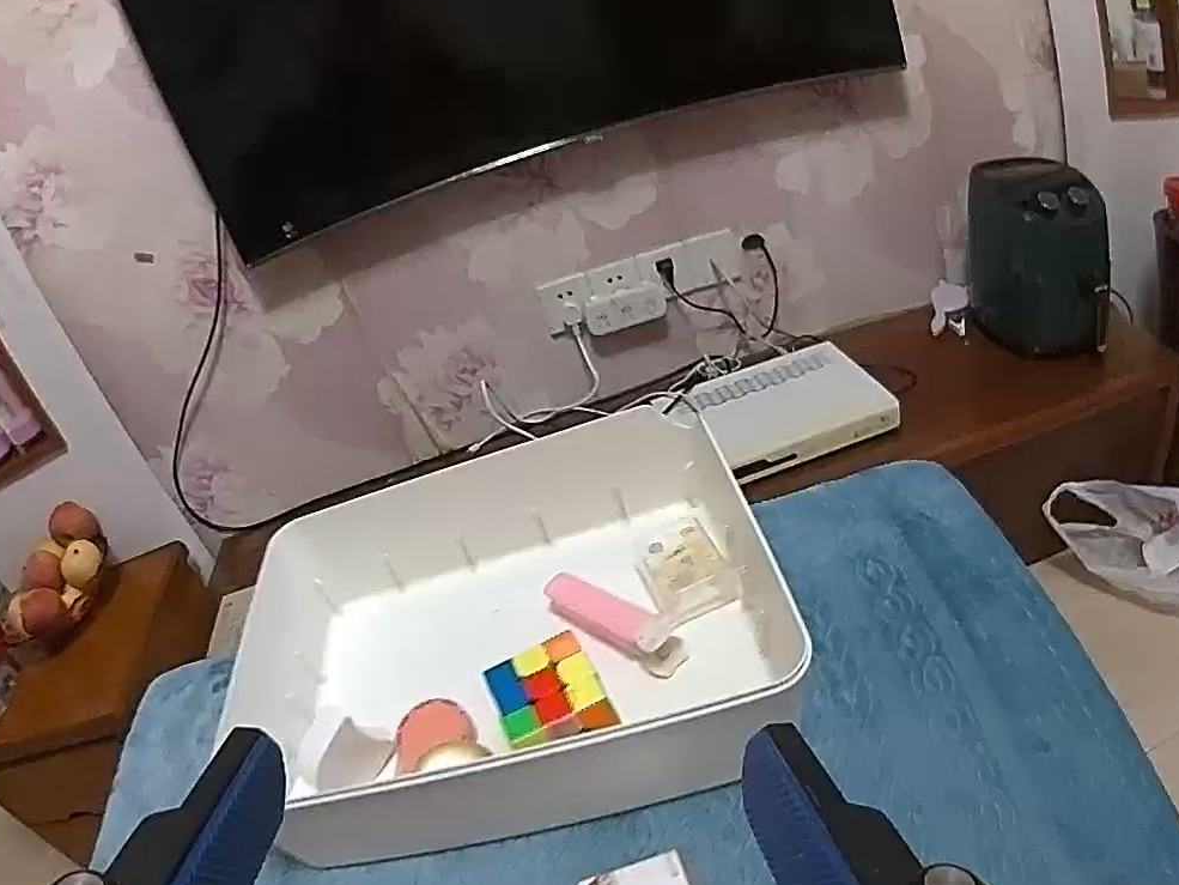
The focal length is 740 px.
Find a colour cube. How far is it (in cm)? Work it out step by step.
Location: (548, 696)
Opposite edges: (501, 722), (597, 675)
Size in the image = sqrt((597 - 501)^2 + (722 - 675)^2) = 107 px
Real size ≈ 5.3 cm
Distance = focal length * real size / size in the image = 740 * 5.3 / 107 = 36.7 cm
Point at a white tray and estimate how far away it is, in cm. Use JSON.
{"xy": [388, 599], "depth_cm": 55.0}
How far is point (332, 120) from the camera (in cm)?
87.0
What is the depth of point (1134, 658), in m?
0.87
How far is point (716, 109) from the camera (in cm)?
95.1
